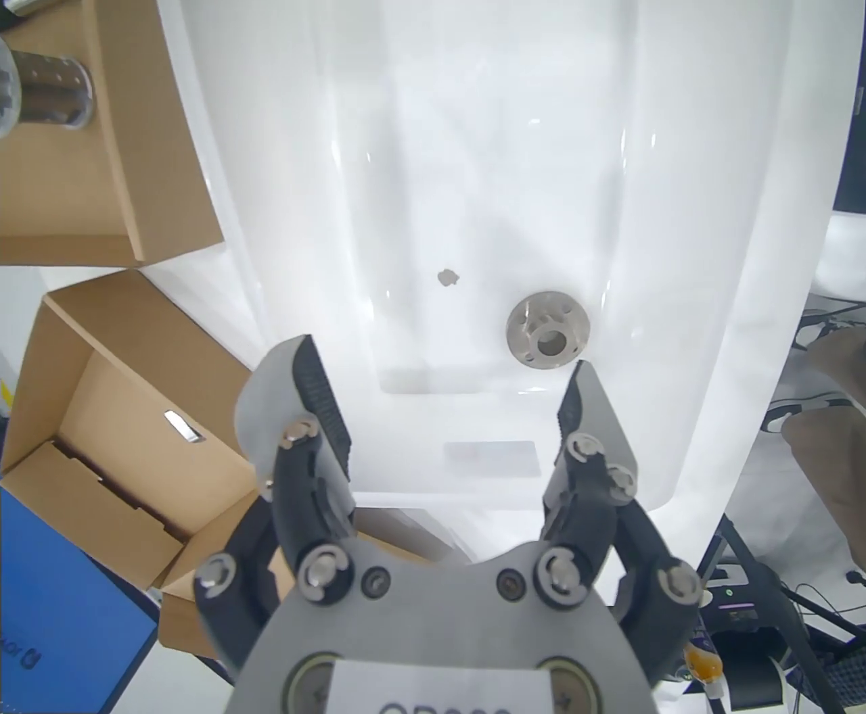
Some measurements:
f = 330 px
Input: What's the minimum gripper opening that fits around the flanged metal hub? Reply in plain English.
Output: The true width of the flanged metal hub is 5.3 cm.
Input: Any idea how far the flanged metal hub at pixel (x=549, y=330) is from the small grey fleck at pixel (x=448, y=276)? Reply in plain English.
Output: The Euclidean distance from the flanged metal hub to the small grey fleck measures 7.5 cm.
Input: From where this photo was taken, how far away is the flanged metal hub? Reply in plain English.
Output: In this image, the depth of the flanged metal hub is roughly 20.8 cm.
